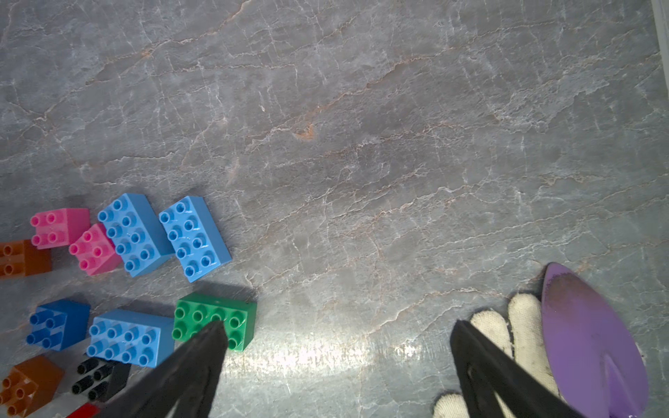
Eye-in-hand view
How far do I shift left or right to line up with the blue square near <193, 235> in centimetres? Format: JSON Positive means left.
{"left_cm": 12.5}
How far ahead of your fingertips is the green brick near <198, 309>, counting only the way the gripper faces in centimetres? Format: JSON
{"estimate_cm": 7.5}
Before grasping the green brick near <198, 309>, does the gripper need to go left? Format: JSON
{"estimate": true}
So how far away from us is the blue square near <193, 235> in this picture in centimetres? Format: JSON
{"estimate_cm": 20.3}
